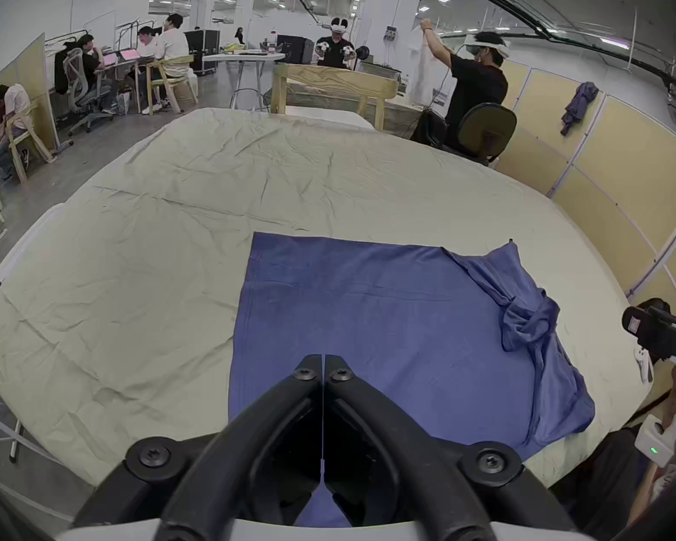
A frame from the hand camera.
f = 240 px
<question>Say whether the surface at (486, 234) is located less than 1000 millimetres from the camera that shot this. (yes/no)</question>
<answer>Yes.</answer>
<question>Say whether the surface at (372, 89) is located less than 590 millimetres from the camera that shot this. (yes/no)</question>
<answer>No.</answer>
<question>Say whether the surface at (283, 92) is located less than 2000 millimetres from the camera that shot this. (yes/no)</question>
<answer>Yes.</answer>
